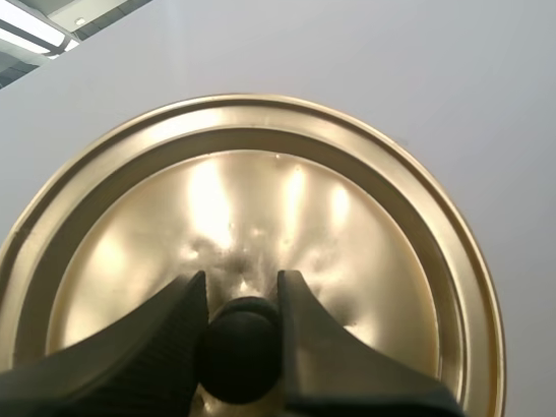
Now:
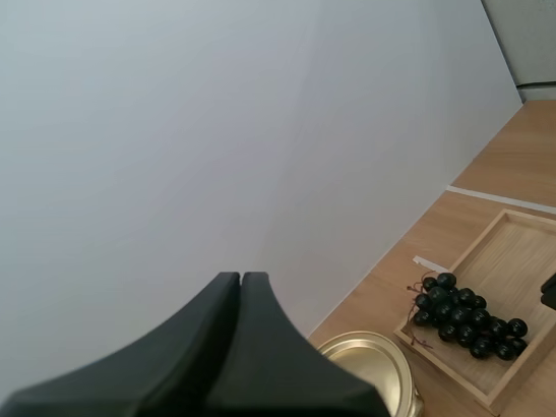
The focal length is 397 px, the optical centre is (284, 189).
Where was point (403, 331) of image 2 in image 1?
out of view
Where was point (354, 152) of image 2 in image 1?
out of view
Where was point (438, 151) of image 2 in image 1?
out of view
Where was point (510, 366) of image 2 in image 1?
out of view
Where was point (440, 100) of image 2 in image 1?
out of view
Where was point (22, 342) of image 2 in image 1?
out of view
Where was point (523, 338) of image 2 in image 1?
out of view
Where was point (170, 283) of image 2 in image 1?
out of view
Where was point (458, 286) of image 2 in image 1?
out of view
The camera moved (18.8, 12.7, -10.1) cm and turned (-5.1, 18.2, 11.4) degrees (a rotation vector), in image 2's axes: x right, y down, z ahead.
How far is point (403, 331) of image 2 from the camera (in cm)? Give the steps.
In image 1: out of view, so can't triangulate
Depth ≈ 56.5 cm
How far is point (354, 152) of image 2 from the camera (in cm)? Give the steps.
In image 1: out of view, so can't triangulate
Depth ≈ 66.2 cm
